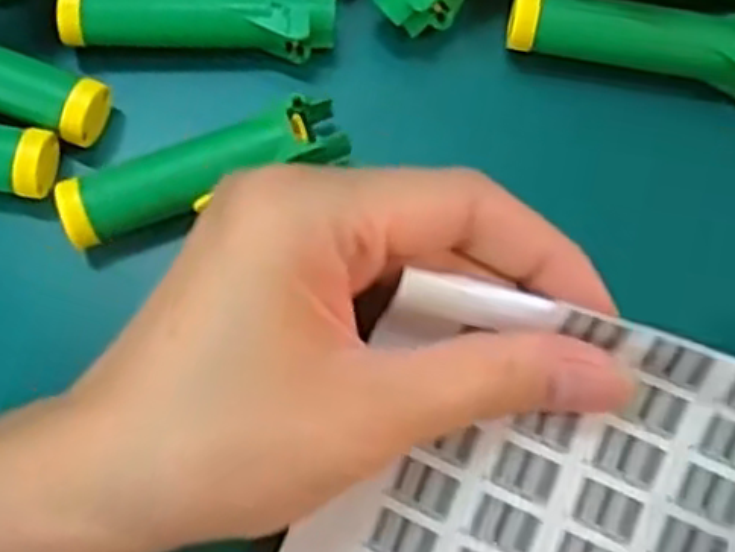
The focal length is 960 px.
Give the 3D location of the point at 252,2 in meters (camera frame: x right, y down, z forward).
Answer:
(-0.033, -0.079, 0.270)

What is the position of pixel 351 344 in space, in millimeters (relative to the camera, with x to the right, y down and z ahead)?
(-4, 14, 211)

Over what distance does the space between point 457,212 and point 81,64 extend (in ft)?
0.444

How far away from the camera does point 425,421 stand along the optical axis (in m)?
0.217

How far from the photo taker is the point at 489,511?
237mm

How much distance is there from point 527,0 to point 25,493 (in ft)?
0.603

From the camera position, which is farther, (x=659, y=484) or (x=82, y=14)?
(x=82, y=14)

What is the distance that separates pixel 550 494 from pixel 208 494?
8.2 cm

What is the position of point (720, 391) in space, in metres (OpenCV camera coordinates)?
(0.080, 0.025, 0.231)

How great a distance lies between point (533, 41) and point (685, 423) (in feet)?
0.363

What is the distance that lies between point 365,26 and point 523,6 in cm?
5.0

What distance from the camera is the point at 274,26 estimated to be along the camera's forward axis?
0.887 feet

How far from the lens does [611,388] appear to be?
226mm

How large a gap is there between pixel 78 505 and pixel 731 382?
0.146 meters

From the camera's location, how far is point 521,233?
22.3 centimetres

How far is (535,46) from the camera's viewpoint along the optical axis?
10.86 inches

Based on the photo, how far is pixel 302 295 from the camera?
0.206 meters

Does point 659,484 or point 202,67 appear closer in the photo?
point 659,484

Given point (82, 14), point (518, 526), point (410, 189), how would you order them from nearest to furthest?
point (410, 189) < point (518, 526) < point (82, 14)

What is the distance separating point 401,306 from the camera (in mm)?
224

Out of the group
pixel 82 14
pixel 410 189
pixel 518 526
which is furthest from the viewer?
pixel 82 14

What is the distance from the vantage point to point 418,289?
22.2cm

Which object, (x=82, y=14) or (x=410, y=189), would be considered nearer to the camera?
(x=410, y=189)
